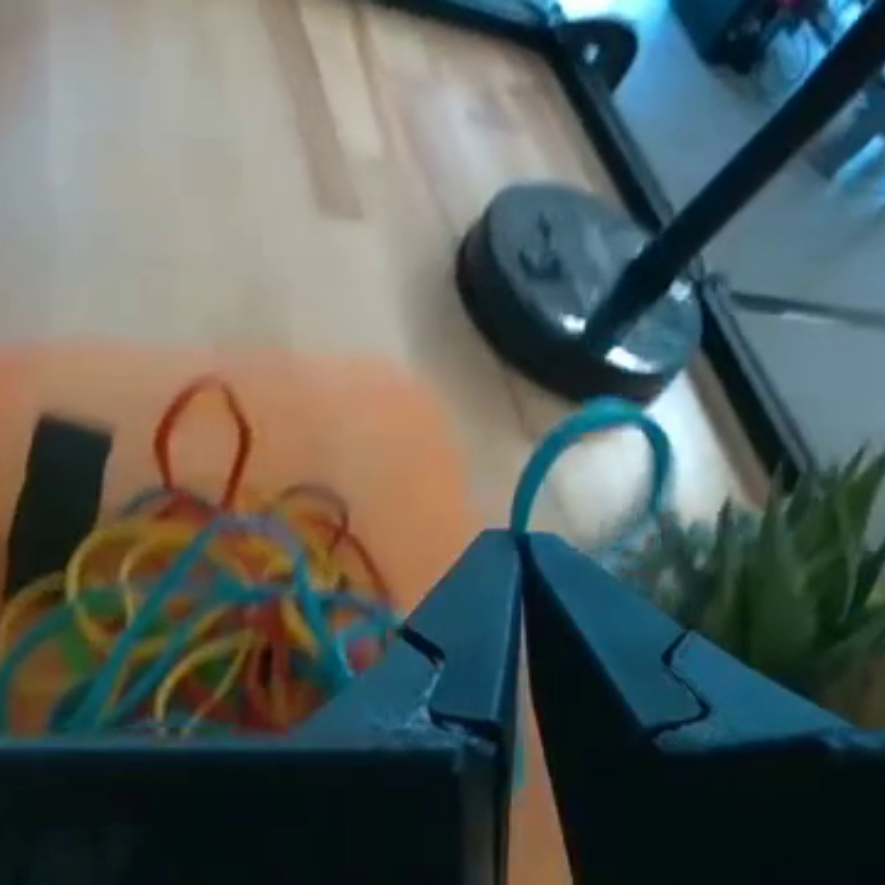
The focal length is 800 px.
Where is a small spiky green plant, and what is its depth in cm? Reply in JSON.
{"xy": [763, 578], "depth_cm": 22.0}
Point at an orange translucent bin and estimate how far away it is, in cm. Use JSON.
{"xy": [347, 419], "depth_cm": 25.5}
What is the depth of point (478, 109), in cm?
48.7
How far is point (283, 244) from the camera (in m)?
0.348
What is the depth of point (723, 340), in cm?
43.1
